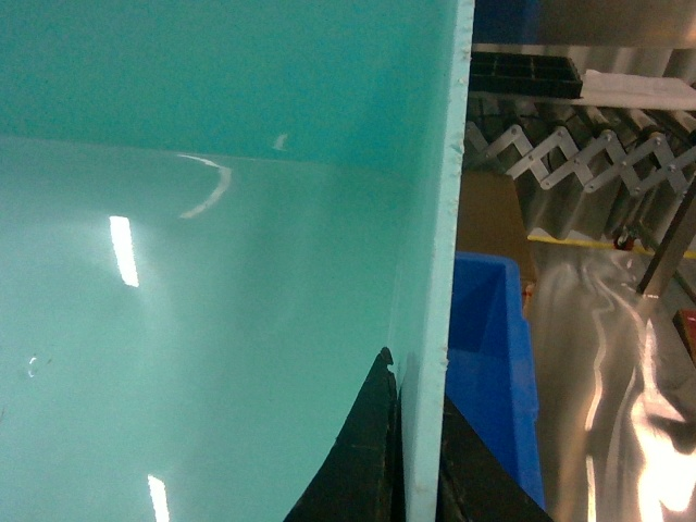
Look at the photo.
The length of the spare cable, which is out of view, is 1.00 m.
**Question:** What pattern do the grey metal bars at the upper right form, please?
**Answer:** A criss-cross zigzag

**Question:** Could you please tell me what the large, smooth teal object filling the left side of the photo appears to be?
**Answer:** A plastic bin or tub

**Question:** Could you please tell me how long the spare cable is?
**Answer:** The spare cable is 1.00 m long.

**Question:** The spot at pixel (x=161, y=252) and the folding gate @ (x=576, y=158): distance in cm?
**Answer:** Around 139.2 cm, point to point.

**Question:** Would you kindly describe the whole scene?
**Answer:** A large teal plastic container fills most of the view, with dark pointed gripper fingers on either side of its wall at the bottom. To the right are a blue container, a brown box and a shiny, reflective surface. Behind them is a folding metal lattice, with a black tray above it.

